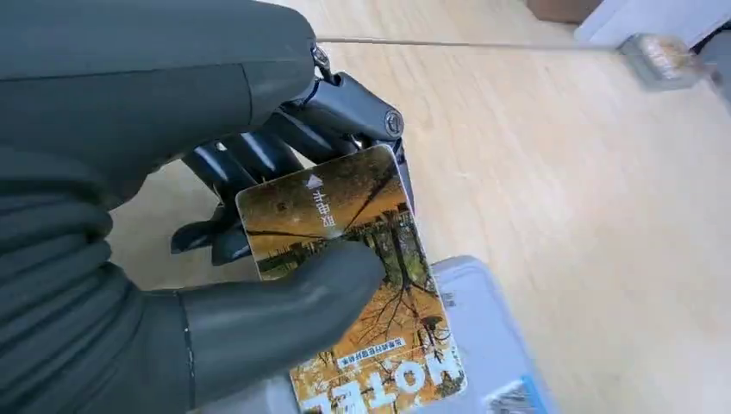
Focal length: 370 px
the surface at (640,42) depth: 0.339 metres.
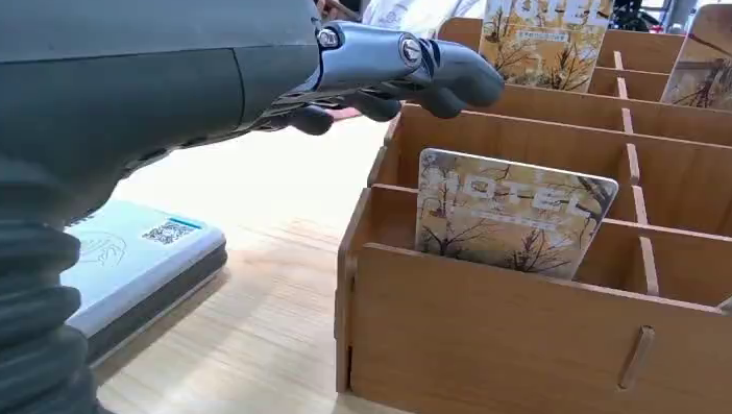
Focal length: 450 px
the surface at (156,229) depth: 0.222 metres.
